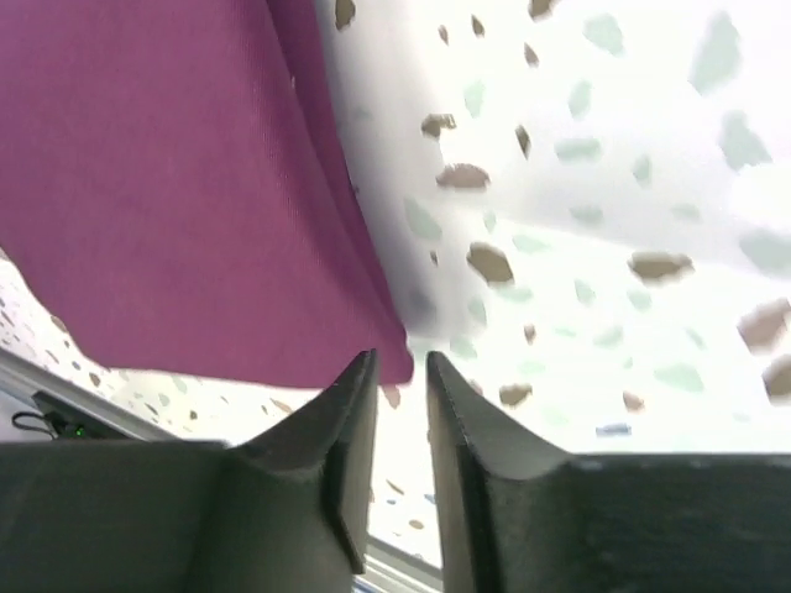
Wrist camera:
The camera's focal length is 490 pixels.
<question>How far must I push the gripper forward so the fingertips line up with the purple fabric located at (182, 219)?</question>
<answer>Approximately 6.3cm.</answer>
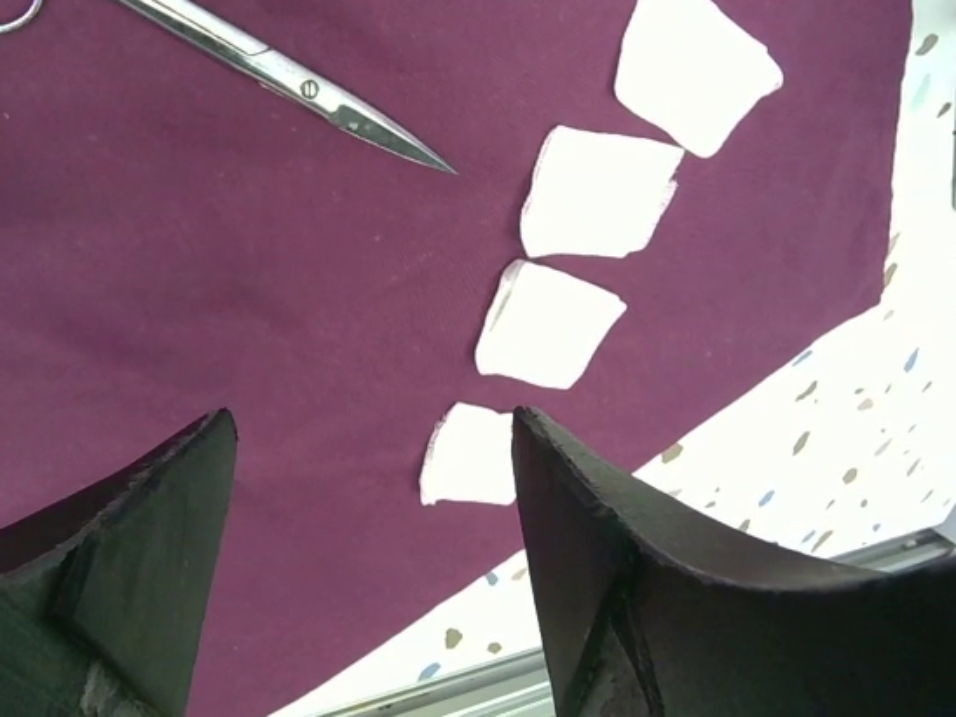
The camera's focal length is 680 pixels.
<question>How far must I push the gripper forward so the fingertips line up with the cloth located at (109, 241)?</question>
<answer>Approximately 6.4cm.</answer>
